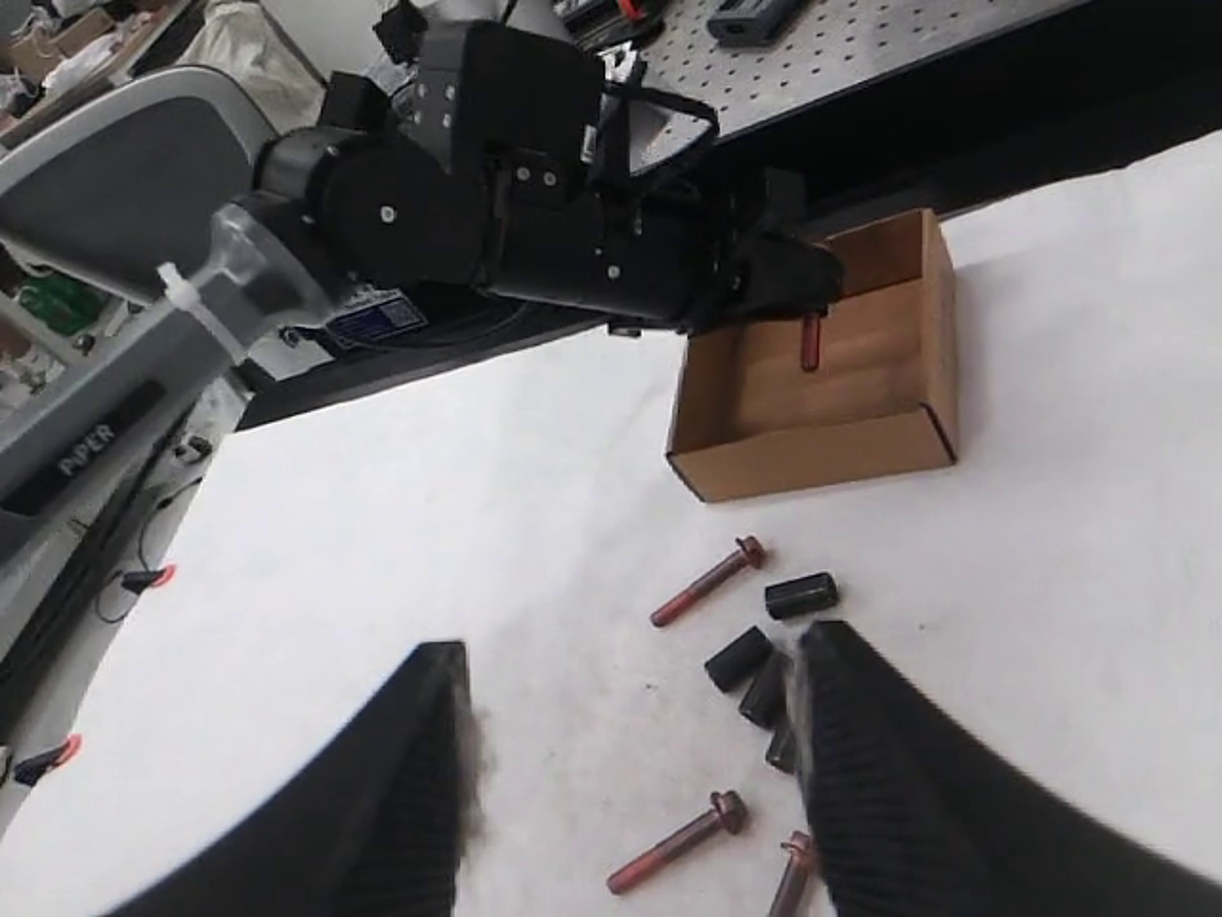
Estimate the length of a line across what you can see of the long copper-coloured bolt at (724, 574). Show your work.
True size ≈ 7.1 cm
Edges: (666, 626), (760, 543)
Apparent size = √((760 − 666)² + (626 − 543)²) = 125 px
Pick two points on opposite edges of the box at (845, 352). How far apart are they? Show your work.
True size ≈ 15.4 cm
Edges: (681, 378), (955, 335)
Apparent size = √((955 − 681)² + (378 − 335)²) = 277 px
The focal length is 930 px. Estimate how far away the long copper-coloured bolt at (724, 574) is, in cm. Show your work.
Depth = focal length × true size ÷ apparent size = 930 × 7.1 ÷ 125 = 52.8 cm
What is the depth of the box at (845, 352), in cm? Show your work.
Depth = focal length × true size ÷ apparent size = 930 × 15.4 ÷ 277 = 51.7 cm
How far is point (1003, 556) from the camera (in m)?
0.437
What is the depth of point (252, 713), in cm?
65.5
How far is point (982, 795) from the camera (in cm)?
8.1
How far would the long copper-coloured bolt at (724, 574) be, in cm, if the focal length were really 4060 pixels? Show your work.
Depth = focal length × true size ÷ apparent size = 4060 × 7.1 ÷ 125 = 230.6 cm
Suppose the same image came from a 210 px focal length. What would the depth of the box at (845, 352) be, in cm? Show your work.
Depth = focal length × true size ÷ apparent size = 210 × 15.4 ÷ 277 = 11.7 cm
